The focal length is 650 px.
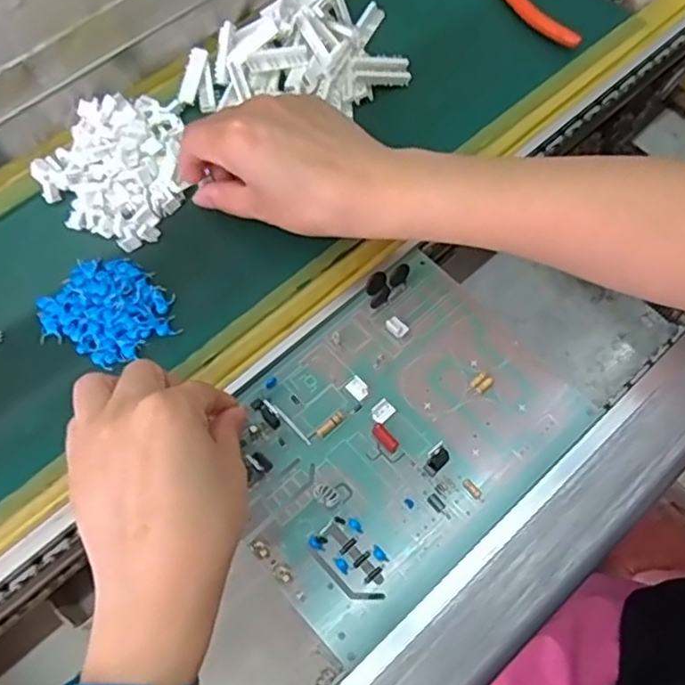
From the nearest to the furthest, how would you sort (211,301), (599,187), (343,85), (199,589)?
(199,589) → (599,187) → (211,301) → (343,85)

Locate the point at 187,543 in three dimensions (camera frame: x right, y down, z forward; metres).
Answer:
(-0.059, 0.078, 0.255)

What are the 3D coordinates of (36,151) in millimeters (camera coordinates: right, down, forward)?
(-185, -115, 427)

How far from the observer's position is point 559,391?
35.3 centimetres

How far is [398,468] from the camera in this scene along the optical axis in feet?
1.125

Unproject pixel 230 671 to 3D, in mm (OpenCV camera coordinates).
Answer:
(-68, 201, 398)

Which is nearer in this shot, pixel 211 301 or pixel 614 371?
pixel 211 301

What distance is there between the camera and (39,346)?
1.227 ft

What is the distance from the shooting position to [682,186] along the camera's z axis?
0.941 ft

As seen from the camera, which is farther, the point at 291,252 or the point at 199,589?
the point at 291,252

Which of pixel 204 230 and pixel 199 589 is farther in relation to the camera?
pixel 204 230

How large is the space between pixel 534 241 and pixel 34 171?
0.300 m

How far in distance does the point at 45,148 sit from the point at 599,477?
14.86 inches

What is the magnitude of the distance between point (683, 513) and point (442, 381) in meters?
0.364

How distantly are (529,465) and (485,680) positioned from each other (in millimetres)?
109

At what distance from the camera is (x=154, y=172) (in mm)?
406

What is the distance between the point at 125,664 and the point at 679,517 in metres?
0.532

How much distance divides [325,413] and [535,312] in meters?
0.211

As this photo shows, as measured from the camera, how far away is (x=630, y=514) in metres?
0.314

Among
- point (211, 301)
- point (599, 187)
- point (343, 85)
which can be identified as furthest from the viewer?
point (343, 85)

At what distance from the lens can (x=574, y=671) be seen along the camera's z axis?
0.401 m

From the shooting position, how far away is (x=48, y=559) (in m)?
0.343

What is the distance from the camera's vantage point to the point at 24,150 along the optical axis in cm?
43.2
